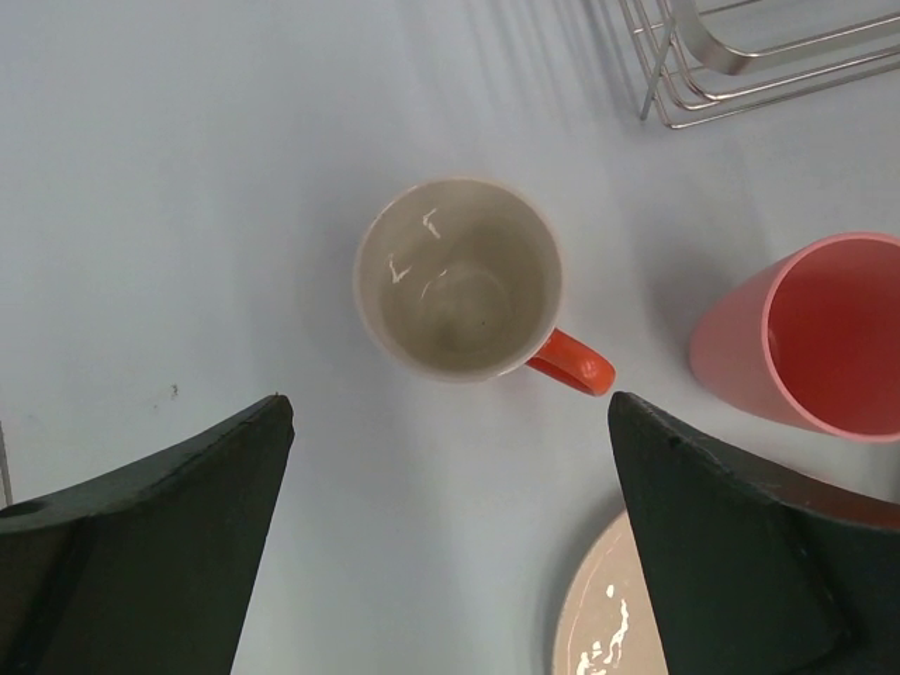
### Left or right of the claw is the pink cup?
right

### Depth of the pink cup from the viewer? (in centimeters)
28.6

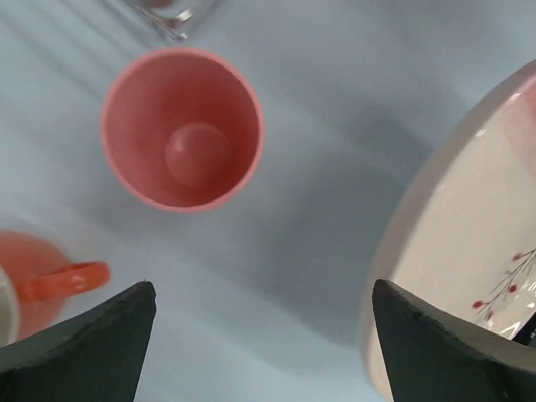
### Left or right of the claw is the orange mug at [7, 281]?
left

### Depth of the pink cup from the viewer? (in centimeters)
27.8

